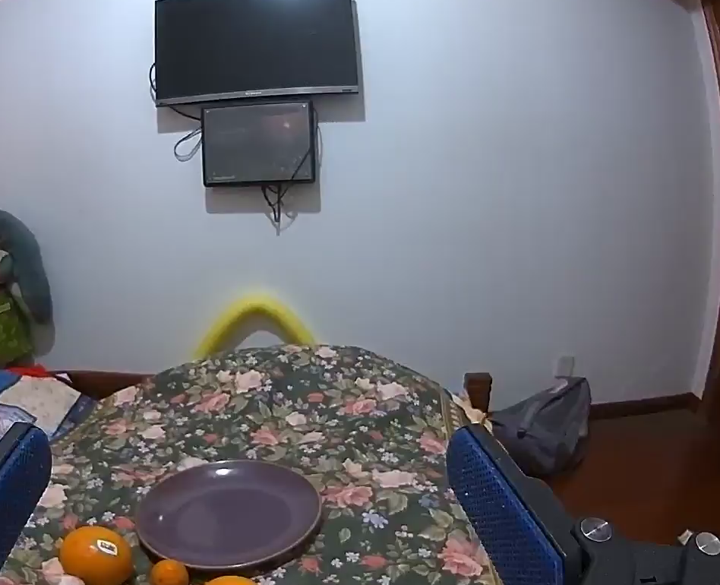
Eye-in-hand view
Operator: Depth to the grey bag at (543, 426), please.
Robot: 1.467 m
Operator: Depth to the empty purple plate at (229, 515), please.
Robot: 0.444 m
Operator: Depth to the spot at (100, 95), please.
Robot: 1.512 m
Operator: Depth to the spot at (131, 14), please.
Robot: 1.458 m
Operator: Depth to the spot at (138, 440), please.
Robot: 0.650 m
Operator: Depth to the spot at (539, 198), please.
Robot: 1.694 m
